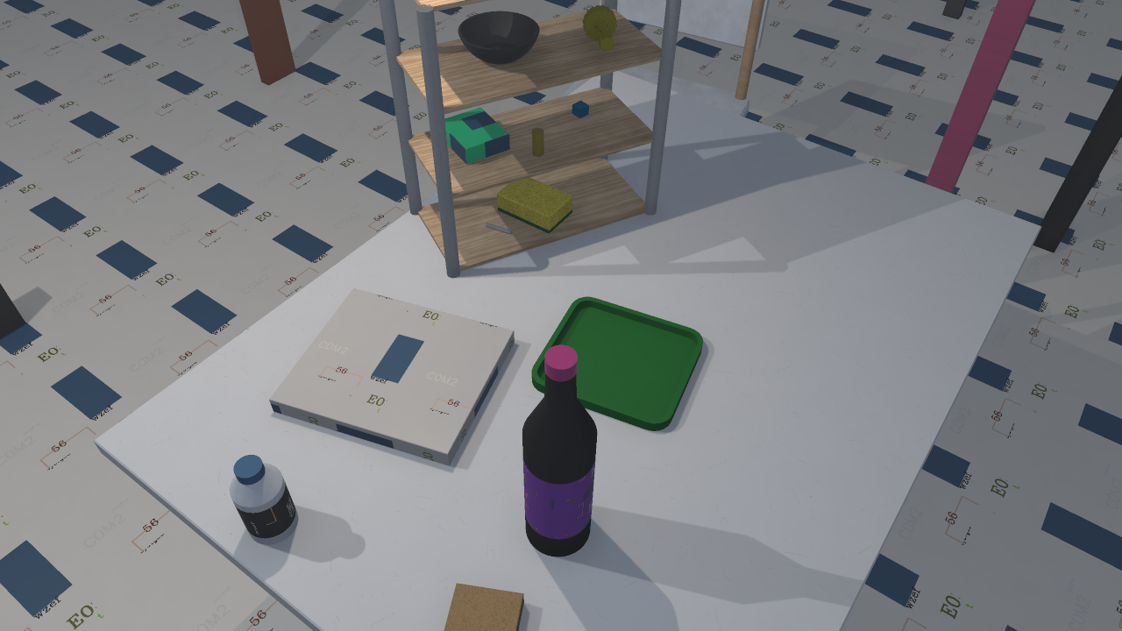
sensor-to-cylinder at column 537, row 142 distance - 1.23 m
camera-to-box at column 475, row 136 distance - 1.23 m
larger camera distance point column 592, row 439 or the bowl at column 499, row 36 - the bowl at column 499, row 36
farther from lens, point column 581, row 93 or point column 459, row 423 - point column 581, row 93
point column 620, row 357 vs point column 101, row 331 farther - point column 101, row 331
